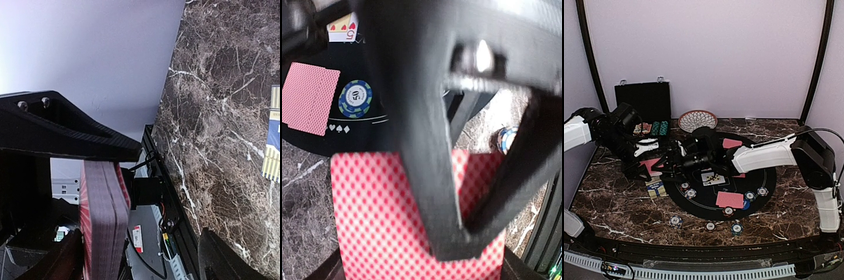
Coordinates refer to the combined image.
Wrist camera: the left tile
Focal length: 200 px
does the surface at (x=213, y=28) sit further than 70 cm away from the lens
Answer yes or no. No.
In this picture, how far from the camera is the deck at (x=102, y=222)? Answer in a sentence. The distance from the camera to the deck at (x=102, y=222) is 5.7 cm.
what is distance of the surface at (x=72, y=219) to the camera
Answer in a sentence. The z-distance from the camera to the surface at (x=72, y=219) is 13.7 cm.
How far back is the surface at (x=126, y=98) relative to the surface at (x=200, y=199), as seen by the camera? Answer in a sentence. Measured from the camera, the surface at (x=126, y=98) sits behind the surface at (x=200, y=199) by 22.3 cm.
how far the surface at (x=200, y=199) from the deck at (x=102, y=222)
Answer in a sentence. Measured in 3D, the distance from the surface at (x=200, y=199) to the deck at (x=102, y=222) is 27.8 cm.
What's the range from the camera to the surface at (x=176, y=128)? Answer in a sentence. The surface at (x=176, y=128) is at a depth of 40.1 cm.
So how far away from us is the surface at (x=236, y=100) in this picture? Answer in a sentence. The surface at (x=236, y=100) has a depth from the camera of 23.7 cm.
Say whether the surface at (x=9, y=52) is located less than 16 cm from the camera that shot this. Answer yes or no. No.
